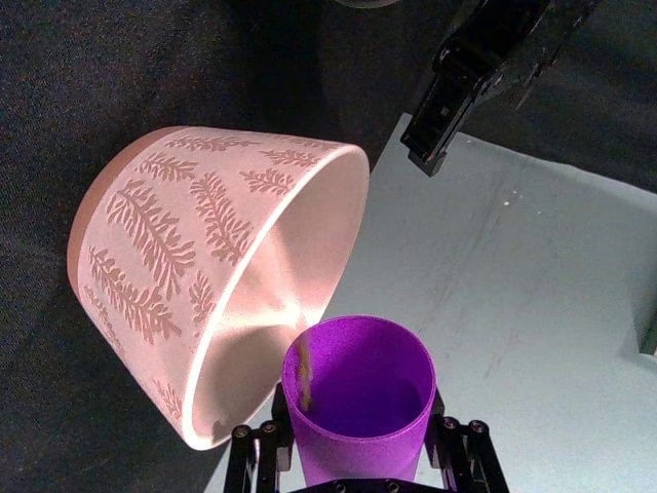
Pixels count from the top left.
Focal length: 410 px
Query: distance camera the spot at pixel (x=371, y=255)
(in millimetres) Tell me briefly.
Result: Roughly 786 mm from the viewpoint.
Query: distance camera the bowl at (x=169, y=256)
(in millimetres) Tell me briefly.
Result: Roughly 121 mm from the viewpoint.
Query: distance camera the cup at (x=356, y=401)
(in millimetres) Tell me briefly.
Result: Roughly 167 mm from the viewpoint.
